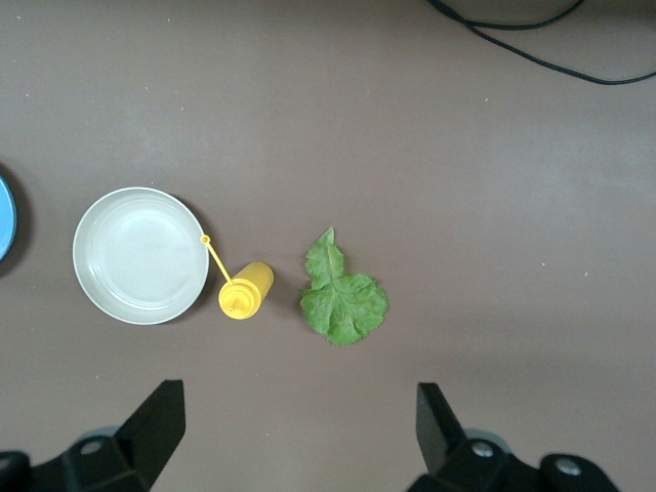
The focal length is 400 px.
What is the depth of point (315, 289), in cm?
56.7
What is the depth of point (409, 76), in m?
0.548
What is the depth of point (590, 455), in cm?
58.9
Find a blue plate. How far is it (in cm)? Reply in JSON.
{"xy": [7, 207], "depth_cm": 56.5}
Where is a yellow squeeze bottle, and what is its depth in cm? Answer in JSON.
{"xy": [244, 291], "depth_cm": 43.0}
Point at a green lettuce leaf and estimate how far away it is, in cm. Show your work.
Pixel: (344, 306)
Edge pixels: (306, 259), (368, 333)
Span in pixels = sqrt((368 - 306)^2 + (333 - 259)^2) = 97 px
True span ≈ 13.9 cm
Depth = focal length * true span / span in pixels = 400 * 13.9 / 97 = 57.3 cm
